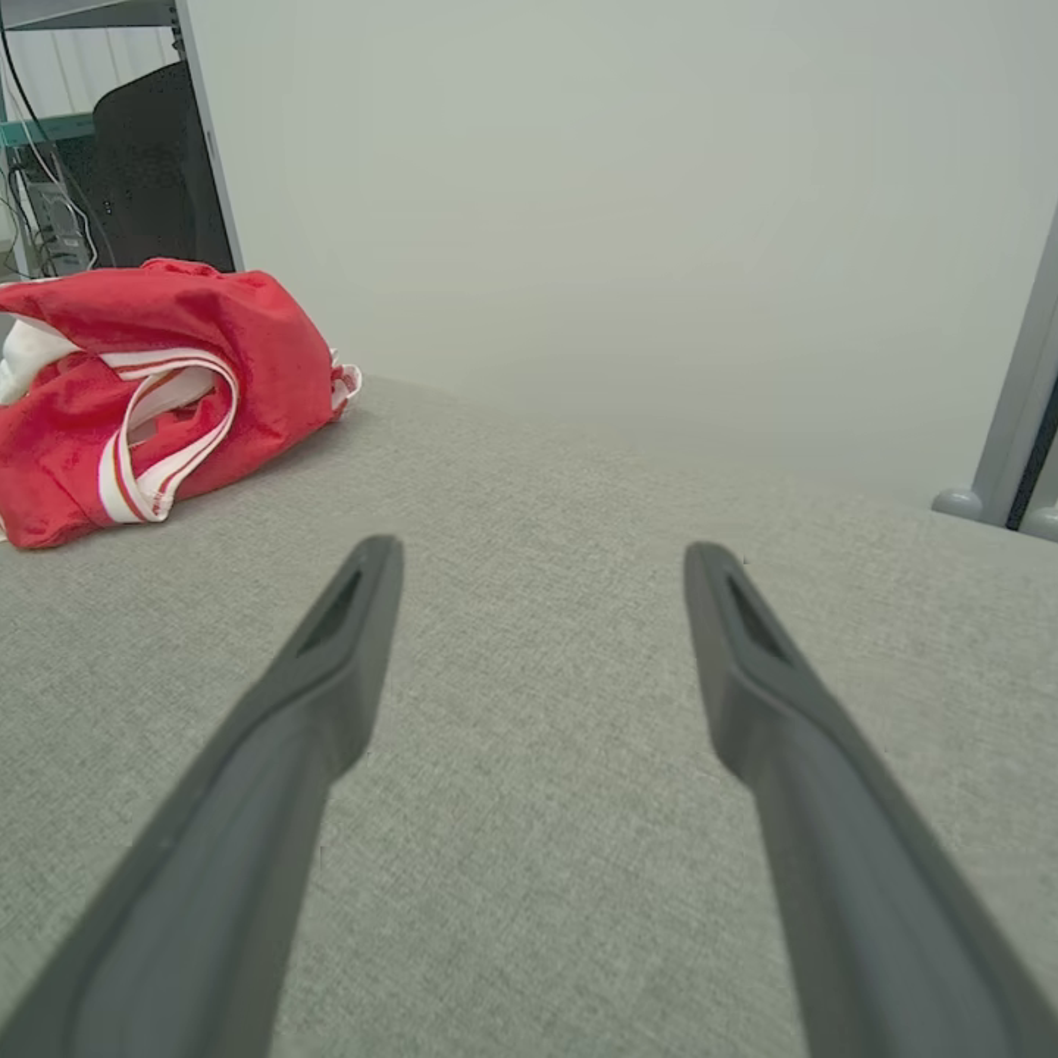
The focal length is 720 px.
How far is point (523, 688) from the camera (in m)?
0.249
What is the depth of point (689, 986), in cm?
16.7
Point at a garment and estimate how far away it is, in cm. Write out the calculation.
Pixel: (166, 376)
Endpoints: (108, 269), (148, 520)
Size in pixels = √((148 - 108)² + (520 - 269)²) = 254 px
Actual size ≈ 12.9 cm
Depth = focal length × actual size / size in pixels = 720 × 12.9 / 254 = 36.6 cm
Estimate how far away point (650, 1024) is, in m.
0.160
